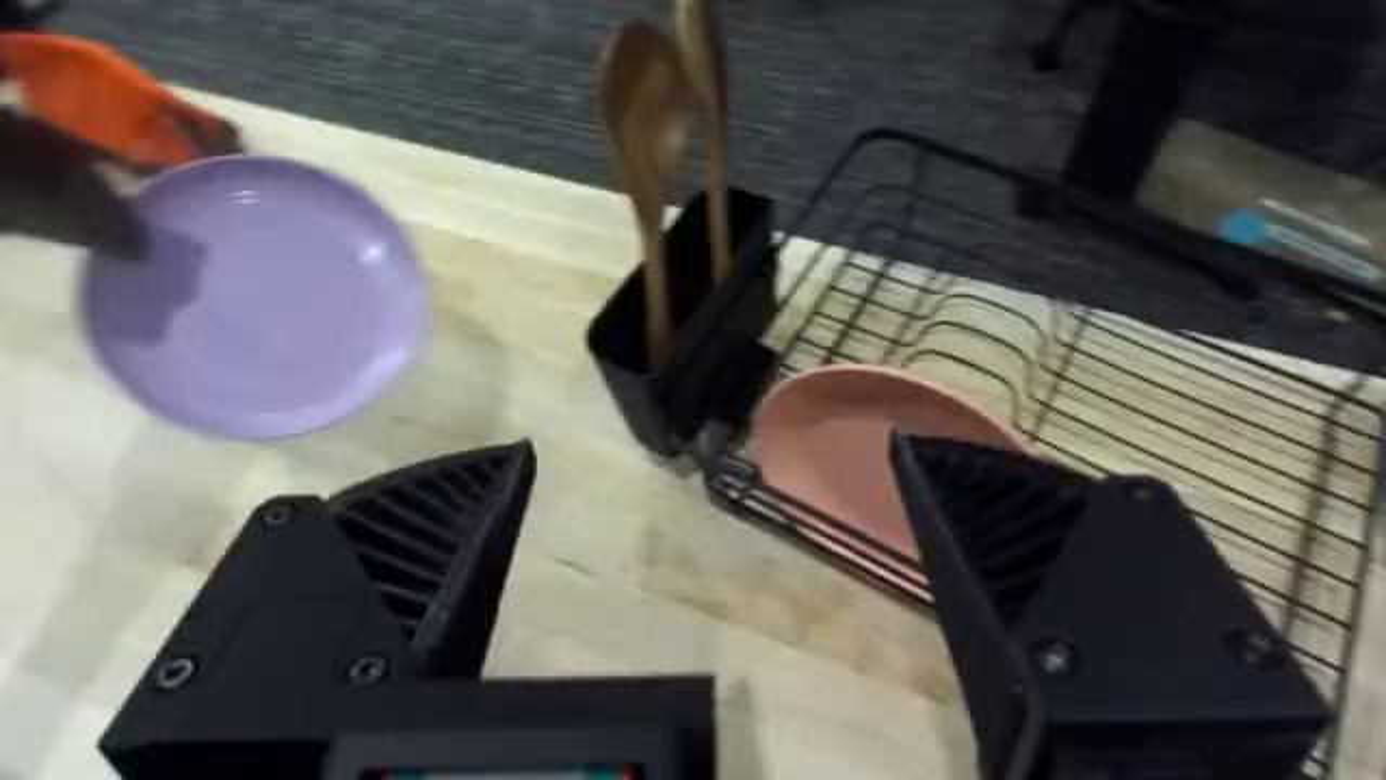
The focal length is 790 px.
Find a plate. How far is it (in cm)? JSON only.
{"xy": [260, 293], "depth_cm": 46.2}
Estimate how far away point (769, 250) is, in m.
0.509
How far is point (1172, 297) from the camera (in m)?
1.640
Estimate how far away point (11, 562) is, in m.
0.544
